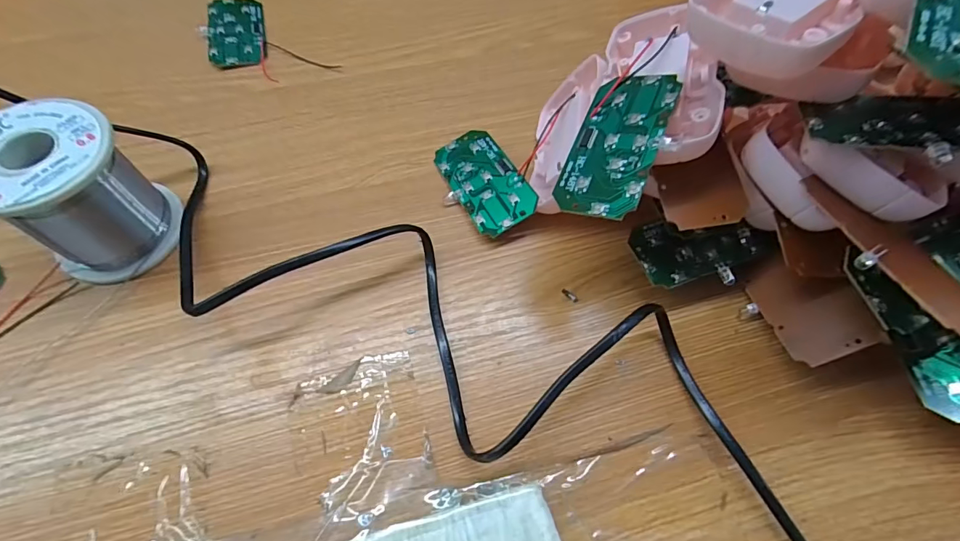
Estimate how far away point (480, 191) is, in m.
0.257
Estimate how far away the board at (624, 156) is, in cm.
19.4
